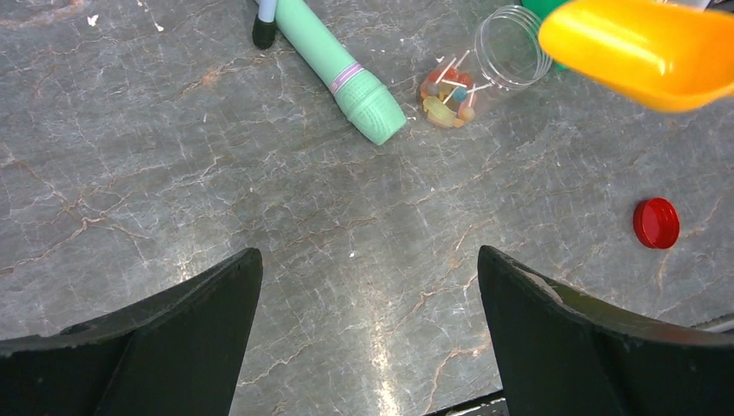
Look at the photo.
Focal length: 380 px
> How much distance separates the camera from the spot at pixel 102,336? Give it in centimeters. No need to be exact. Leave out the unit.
7
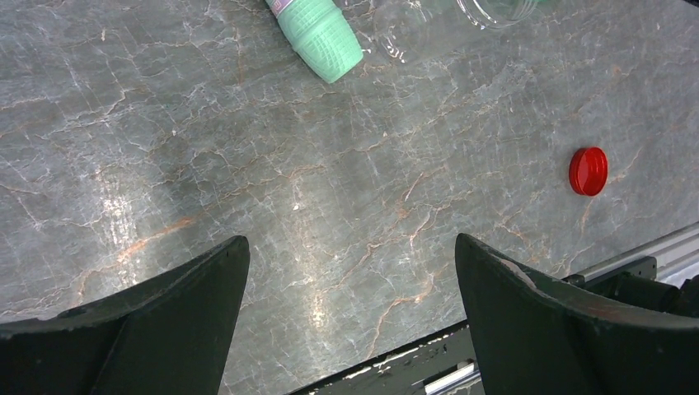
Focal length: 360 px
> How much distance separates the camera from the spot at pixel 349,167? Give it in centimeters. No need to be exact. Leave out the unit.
32
